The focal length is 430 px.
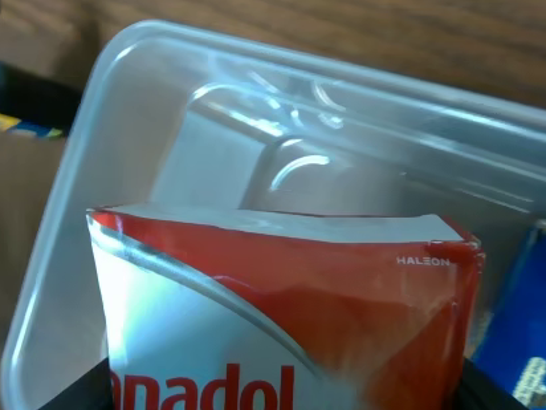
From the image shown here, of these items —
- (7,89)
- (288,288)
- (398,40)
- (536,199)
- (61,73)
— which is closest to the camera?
(288,288)

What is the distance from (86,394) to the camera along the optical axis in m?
0.067

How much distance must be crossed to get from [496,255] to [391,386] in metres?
0.118

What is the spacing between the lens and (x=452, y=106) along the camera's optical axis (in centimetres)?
17.4

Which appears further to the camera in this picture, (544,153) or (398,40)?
(398,40)

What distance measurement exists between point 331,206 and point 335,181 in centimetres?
1.2

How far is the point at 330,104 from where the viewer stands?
0.201 m

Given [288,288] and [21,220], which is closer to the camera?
[288,288]

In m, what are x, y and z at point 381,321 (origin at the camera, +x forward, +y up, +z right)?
(0.066, -0.018, 0.017)

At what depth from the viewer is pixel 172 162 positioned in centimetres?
24.3

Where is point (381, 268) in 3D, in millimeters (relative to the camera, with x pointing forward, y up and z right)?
(67, -10, 17)

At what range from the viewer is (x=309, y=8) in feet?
0.694

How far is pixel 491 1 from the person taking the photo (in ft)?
0.567

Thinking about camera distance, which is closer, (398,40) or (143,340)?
(143,340)

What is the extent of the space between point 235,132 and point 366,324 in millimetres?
172

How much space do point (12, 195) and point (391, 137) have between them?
26.5cm

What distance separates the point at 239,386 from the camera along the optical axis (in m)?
0.067

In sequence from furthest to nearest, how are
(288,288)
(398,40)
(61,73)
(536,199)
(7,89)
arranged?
1. (61,73)
2. (7,89)
3. (398,40)
4. (536,199)
5. (288,288)

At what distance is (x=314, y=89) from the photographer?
8.11 inches

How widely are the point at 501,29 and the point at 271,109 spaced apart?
0.349 feet

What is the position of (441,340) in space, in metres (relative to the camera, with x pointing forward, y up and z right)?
(0.068, -0.022, 0.027)

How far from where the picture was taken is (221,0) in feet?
0.778
